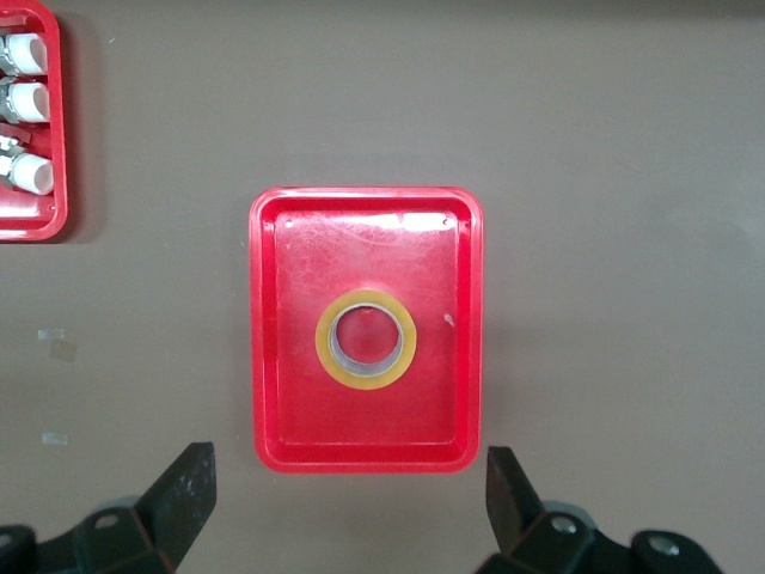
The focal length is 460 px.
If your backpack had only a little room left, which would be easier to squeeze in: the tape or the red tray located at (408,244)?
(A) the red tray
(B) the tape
(B)

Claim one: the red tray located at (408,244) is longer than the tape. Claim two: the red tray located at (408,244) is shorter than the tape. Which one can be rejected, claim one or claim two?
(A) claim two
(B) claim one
(A)

